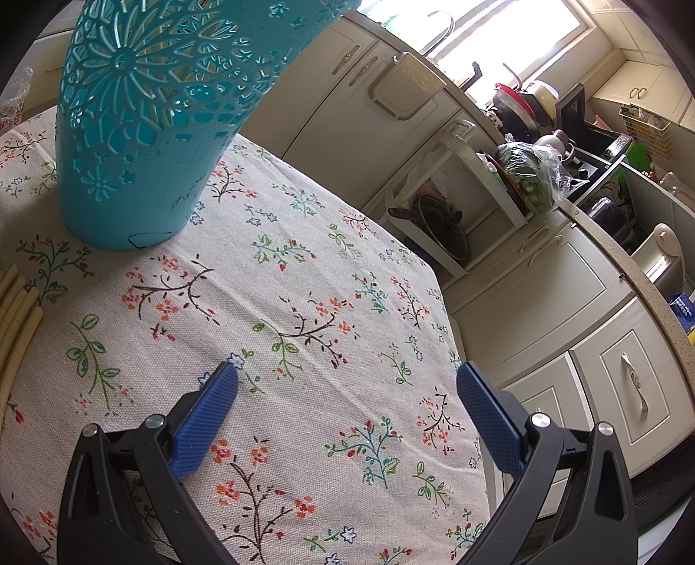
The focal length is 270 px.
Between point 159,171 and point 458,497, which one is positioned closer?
point 159,171

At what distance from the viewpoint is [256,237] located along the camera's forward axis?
0.173 meters

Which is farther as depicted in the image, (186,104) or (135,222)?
(135,222)

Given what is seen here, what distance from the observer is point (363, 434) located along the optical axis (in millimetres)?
133

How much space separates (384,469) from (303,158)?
3.066ft

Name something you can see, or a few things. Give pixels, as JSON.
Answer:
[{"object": "chopsticks", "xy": [18, 304]}]

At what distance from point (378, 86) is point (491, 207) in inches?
22.25

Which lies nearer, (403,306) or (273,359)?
(273,359)

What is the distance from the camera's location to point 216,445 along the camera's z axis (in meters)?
0.085

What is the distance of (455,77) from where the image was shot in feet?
3.070

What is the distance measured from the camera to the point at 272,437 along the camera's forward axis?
0.103 meters

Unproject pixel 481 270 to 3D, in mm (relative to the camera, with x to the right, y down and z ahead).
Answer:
(431, -65, 776)

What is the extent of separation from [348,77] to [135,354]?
0.902 m

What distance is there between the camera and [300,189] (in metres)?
0.249

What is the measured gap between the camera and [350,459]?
0.118 metres

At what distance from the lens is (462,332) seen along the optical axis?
28.51 inches

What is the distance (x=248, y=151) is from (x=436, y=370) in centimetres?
27.8

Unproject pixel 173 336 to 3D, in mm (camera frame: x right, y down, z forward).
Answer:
(-77, 21, 100)
